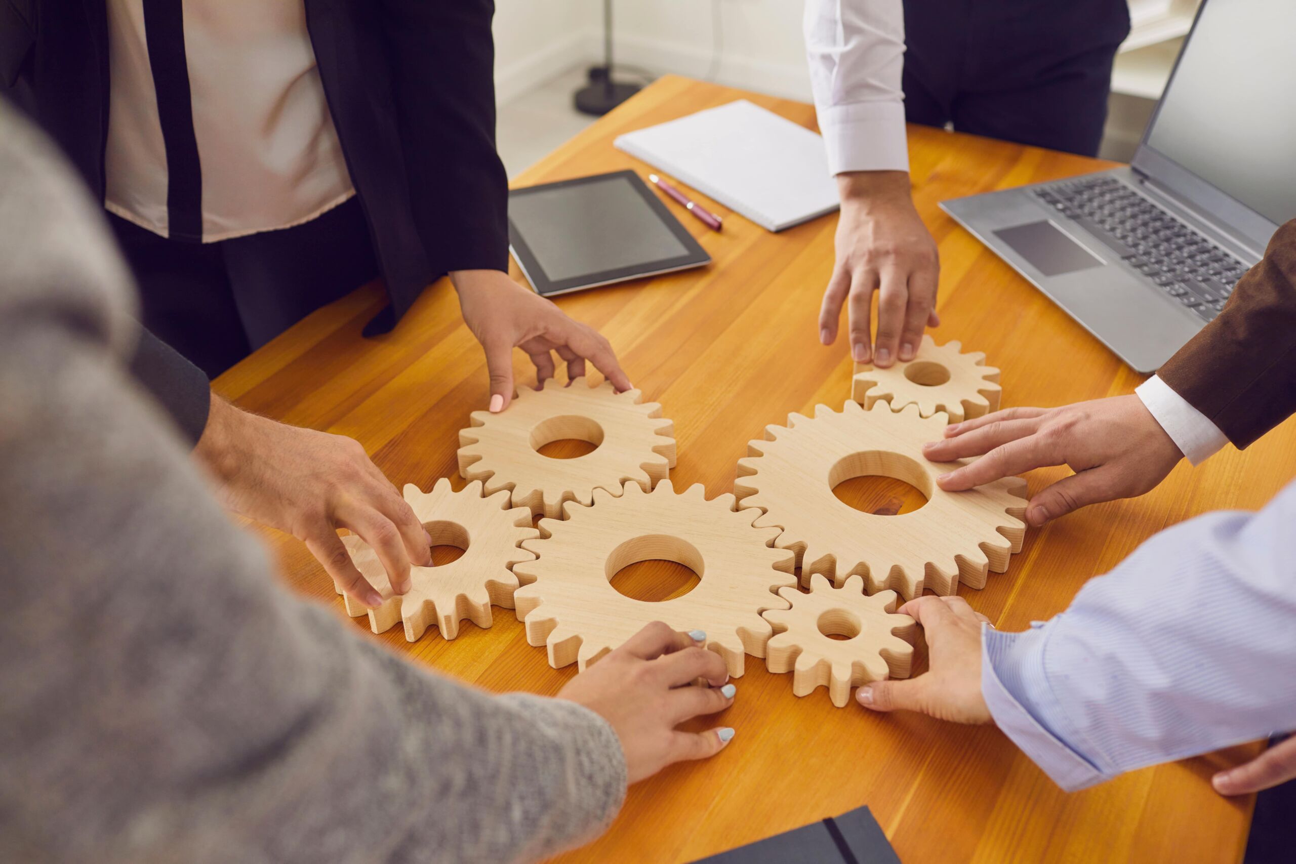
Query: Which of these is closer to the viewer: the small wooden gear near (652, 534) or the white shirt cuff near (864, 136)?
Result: The small wooden gear.
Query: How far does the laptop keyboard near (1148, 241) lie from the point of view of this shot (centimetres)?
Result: 112.5 cm.
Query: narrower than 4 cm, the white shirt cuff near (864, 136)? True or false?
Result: False.
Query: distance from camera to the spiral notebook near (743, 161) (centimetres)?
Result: 128.6 cm.
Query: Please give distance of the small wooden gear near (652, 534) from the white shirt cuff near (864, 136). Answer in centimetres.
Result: 48.6 cm.
